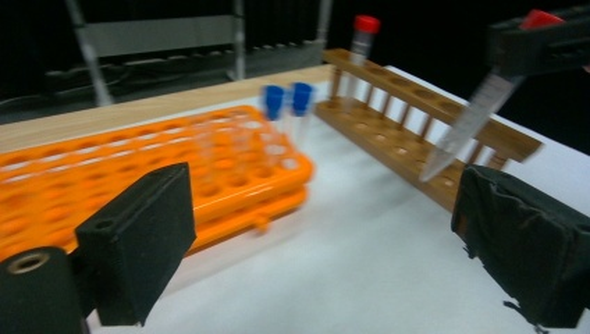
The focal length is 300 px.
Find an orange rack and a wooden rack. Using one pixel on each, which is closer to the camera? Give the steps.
Orange rack: pixel (61, 177), depth ≈ 21.3 cm
Wooden rack: pixel (398, 146), depth ≈ 34.7 cm
Depths: 21.3 < 34.7
Closer: orange rack
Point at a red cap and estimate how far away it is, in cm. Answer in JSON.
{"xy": [368, 24], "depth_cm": 31.7}
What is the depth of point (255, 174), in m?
0.239
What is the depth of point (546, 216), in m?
0.062
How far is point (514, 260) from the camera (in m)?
0.070
